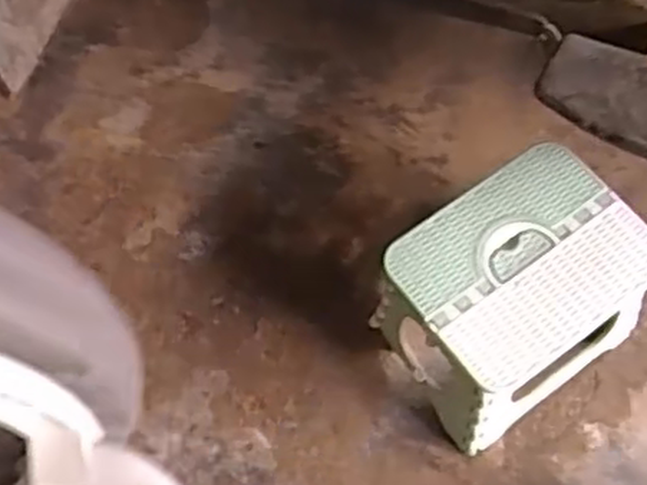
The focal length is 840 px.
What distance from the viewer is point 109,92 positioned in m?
1.187

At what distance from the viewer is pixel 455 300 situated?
781 mm

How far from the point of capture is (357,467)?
0.912 meters

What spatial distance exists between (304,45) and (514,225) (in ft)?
1.589

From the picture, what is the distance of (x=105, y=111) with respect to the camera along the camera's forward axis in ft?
3.765

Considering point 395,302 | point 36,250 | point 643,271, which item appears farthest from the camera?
point 395,302

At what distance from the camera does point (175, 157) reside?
1.124 meters

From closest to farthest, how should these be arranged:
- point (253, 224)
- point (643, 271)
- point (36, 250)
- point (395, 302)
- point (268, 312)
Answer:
point (36, 250) → point (643, 271) → point (395, 302) → point (268, 312) → point (253, 224)

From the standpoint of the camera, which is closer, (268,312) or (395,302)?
(395,302)

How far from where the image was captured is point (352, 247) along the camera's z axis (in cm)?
102.4

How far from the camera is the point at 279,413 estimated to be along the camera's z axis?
3.086ft

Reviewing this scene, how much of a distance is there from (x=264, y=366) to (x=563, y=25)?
1.599ft

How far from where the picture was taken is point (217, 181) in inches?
43.81

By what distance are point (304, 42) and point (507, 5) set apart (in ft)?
1.298

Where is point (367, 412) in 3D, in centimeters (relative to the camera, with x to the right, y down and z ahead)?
(4.9, 18.9, 93.7)

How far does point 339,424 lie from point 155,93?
1.753 ft

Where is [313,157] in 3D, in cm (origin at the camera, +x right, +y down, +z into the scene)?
(-1.3, -10.9, 108.0)

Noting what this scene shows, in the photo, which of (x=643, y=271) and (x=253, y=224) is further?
(x=253, y=224)

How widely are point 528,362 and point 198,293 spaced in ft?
1.402

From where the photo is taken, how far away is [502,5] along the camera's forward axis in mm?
826

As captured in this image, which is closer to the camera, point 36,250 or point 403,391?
point 36,250

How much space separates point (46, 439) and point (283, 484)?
70.8 cm

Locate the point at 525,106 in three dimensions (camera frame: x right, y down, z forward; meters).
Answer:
(0.259, -0.174, 1.075)
